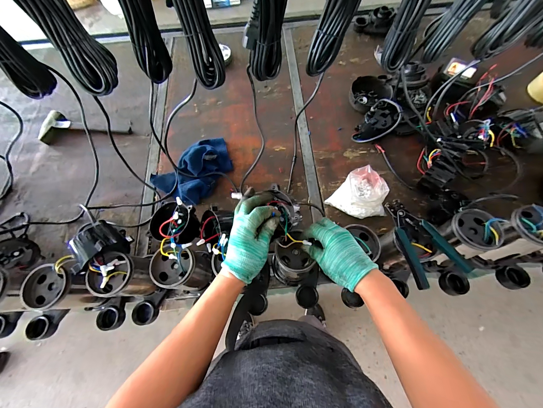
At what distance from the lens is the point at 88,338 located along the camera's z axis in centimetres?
126.3

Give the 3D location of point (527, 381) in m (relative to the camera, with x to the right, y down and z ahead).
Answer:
(1.254, 0.871, 1.130)

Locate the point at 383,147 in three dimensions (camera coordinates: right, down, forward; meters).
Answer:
(0.378, -0.190, 0.777)

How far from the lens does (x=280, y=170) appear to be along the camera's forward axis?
0.76 metres

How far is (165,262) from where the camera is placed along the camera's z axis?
1.627 ft

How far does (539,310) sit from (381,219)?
124.8 centimetres

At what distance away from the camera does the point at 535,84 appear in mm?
792

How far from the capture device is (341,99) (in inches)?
34.43

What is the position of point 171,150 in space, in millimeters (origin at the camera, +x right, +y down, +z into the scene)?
(-360, -193, 829)

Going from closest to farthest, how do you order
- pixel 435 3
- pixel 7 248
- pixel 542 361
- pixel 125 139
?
pixel 435 3
pixel 7 248
pixel 125 139
pixel 542 361

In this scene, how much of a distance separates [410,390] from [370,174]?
1.623ft

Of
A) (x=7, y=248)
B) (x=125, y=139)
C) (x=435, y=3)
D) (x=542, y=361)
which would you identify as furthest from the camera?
(x=542, y=361)

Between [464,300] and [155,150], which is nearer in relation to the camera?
[155,150]

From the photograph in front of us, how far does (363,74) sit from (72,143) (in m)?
1.11

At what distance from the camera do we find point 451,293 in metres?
0.57

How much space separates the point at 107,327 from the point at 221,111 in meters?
0.73

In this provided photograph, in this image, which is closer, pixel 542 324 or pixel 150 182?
pixel 150 182

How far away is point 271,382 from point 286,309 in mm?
1061

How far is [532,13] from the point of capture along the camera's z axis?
1.334ft

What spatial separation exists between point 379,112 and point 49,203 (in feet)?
3.60

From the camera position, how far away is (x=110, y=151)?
772 mm

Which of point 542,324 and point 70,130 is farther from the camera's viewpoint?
point 542,324

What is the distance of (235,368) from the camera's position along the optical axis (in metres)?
0.31
